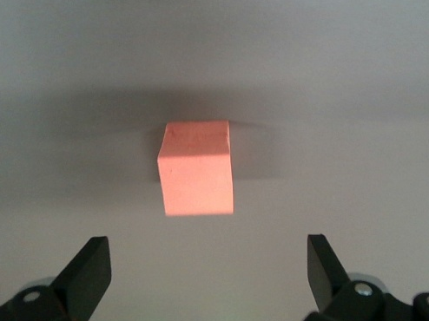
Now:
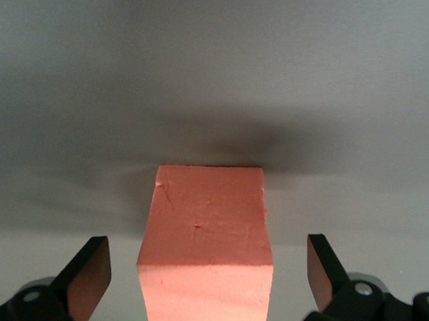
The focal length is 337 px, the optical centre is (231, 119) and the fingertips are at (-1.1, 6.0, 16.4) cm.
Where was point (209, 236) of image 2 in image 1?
[196, 147]
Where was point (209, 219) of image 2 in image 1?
[196, 142]
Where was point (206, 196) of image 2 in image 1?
[194, 132]
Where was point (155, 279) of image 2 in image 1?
[167, 169]
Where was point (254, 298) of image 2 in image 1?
[223, 182]
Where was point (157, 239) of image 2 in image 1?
[168, 149]
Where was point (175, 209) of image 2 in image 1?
[177, 139]
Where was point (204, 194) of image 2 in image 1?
[193, 132]
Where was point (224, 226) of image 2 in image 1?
[204, 143]
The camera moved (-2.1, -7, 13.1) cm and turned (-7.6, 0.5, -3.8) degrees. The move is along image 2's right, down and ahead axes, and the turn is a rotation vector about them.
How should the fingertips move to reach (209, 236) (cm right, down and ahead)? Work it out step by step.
In image 1: (196, 147)
Lens distortion: small
Without the rotation = (196, 147) rotated by (7.6, -0.5, 3.8) degrees = (193, 100)
Shift in y = 100 - 236 = -136 px
Pixels from centre = 100 - 119 = -19 px
Depth = (focal length · move down - pixels from centre · move ahead) / shift = (337 · (-7) - (-19) · 13.1) / (-136) = (-2359 - (-248.9)) / (-136) = -2110.1 / (-136) = 15.5 cm
Right of the camera = (x - centre x) · depth / focal length = (209 - 231) · 15.5 / 337 = -1.0 cm
Down from the camera = (y - centre y) · depth / focal length = (236 - 119) · 15.5 / 337 = 5.4 cm
From the fingertips = (right, down, depth) - fingertips = (-1.0, 5.4, 15.5) - (-1.1, 6.0, 16.4) = (0.1, -0.6, -0.9) cm
Is that point where the fingertips would close? yes
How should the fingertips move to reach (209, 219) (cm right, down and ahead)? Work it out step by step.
In image 1: (196, 142)
Lens distortion: small
Without the rotation = (196, 142) rotated by (7.6, -0.5, 3.8) degrees = (193, 95)
Shift in y = 95 - 219 = -124 px
Pixels from centre = 95 - 119 = -24 px
Depth = (focal length · move down - pixels from centre · move ahead) / shift = (337 · (-7) - (-24) · 13.1) / (-124) = (-2359 - (-314.4)) / (-124) = -2044.6 / (-124) = 16.5 cm
Right of the camera = (x - centre x) · depth / focal length = (209 - 231) · 16.5 / 337 = -1.1 cm
Down from the camera = (y - centre y) · depth / focal length = (219 - 119) · 16.5 / 337 = 4.9 cm
From the fingertips = (right, down, depth) - fingertips = (-1.1, 4.9, 16.5) - (-1.1, 6.0, 16.4) = (0.0, -1.1, 0.1) cm
Is that point where the fingertips would close? maybe
